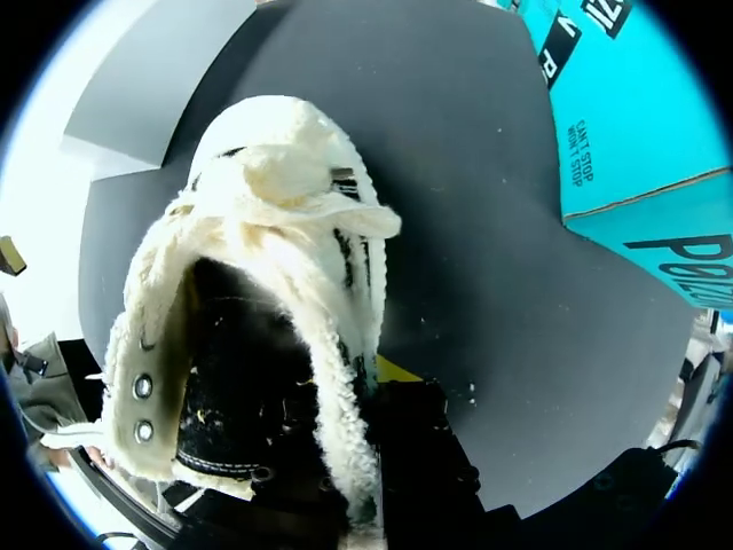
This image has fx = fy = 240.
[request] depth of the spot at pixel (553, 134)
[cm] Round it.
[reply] ~12 centimetres
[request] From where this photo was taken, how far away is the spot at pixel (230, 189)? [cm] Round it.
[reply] ~7 centimetres
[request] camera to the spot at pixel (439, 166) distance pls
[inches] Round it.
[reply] ~5 inches
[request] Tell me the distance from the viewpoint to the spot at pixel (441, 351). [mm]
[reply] ~141 millimetres
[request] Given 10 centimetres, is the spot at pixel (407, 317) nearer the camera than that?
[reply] No
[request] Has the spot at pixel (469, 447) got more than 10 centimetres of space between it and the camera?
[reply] Yes
